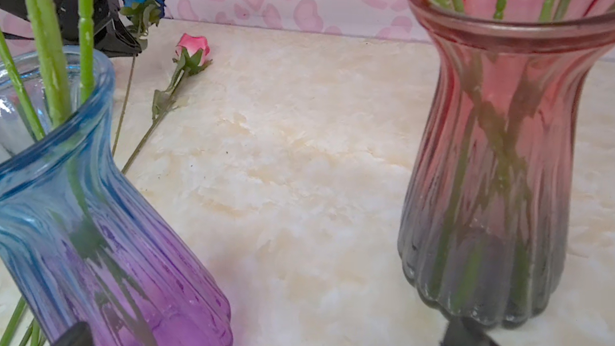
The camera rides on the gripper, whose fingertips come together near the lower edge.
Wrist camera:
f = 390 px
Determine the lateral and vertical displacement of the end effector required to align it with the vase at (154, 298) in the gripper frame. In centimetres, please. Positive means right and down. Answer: [-6.2, 8.5]
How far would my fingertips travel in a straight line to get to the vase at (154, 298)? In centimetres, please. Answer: 13.5
